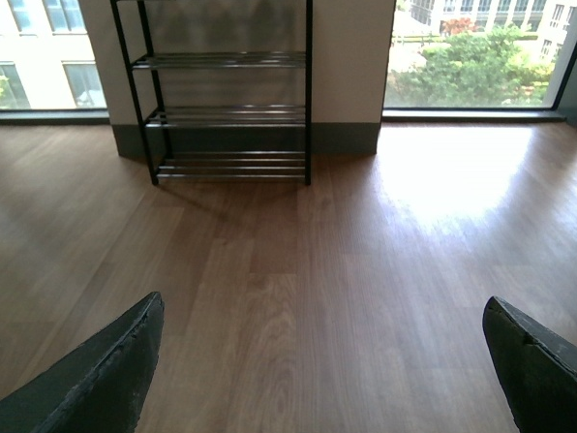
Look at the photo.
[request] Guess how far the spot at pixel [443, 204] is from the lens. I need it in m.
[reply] Looking through the camera, the spot at pixel [443, 204] is about 1.087 m away.
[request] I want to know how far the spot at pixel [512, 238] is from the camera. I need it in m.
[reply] In this image, the depth of the spot at pixel [512, 238] is roughly 0.947 m.
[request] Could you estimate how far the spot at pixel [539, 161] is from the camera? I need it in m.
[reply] From where the picture was taken, the spot at pixel [539, 161] is about 1.298 m away.
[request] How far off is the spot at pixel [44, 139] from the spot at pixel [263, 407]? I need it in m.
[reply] The straight-line distance between the spot at pixel [263, 407] and the spot at pixel [44, 139] is 1.456 m.
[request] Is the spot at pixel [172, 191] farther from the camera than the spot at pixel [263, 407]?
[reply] yes
